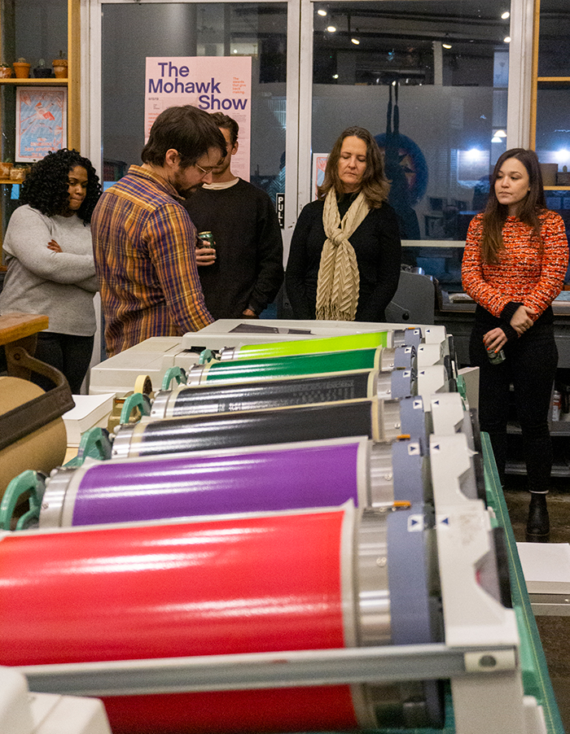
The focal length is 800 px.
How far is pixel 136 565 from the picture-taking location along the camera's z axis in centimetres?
59

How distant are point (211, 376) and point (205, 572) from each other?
2.12 ft

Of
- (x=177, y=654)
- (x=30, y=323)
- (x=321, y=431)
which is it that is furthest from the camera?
(x=30, y=323)

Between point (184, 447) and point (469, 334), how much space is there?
3.12 metres

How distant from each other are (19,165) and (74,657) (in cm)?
416

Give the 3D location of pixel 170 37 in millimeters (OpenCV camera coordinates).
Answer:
(-610, -1759, 4285)

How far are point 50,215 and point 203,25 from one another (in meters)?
1.55

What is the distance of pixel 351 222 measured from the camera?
3.20 metres

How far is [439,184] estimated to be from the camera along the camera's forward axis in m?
4.20

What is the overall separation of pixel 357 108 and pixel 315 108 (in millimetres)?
219

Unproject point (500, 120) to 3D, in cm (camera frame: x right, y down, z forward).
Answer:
(110, -127, 412)

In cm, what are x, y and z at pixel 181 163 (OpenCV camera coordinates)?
(-27, -53, 209)

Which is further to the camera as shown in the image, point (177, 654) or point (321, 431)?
point (321, 431)

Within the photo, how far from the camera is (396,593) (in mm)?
562

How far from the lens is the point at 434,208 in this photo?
4.21 metres

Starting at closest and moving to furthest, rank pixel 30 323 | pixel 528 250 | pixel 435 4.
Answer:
pixel 30 323
pixel 528 250
pixel 435 4

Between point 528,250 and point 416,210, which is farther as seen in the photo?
point 416,210

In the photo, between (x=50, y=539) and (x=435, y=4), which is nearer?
(x=50, y=539)

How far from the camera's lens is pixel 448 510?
2.03 ft

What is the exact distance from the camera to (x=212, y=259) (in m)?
3.17

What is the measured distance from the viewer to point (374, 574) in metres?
0.57

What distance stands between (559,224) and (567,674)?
170 cm

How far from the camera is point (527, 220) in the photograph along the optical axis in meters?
3.12
